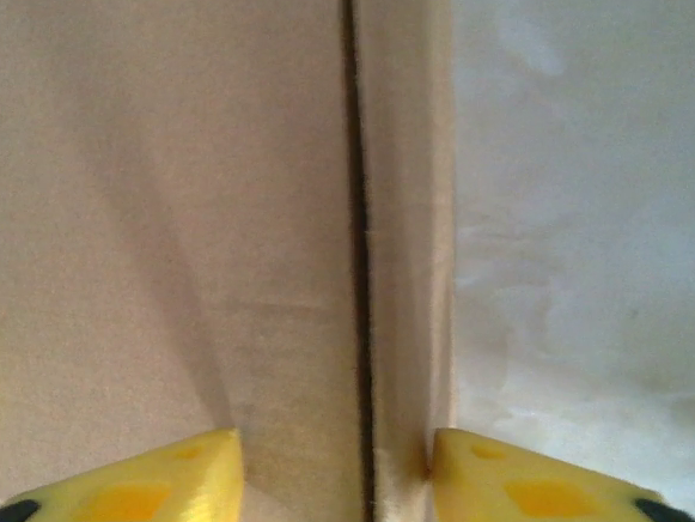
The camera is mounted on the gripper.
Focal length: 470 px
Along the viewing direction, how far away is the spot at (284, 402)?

4.5 inches

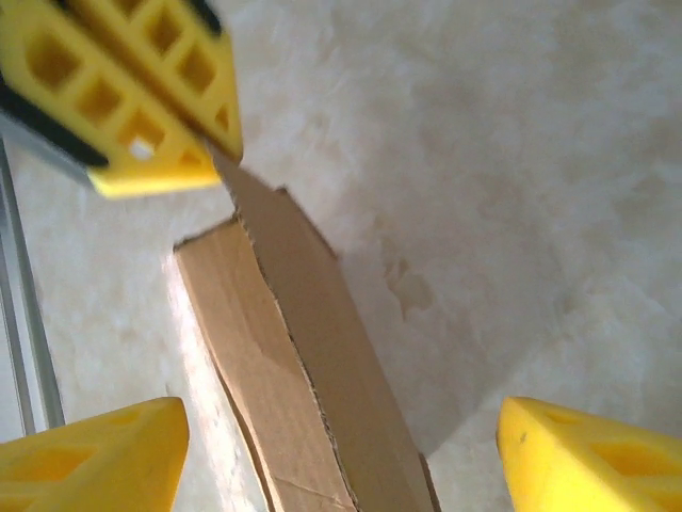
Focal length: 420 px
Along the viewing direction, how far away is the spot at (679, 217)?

11.4 inches

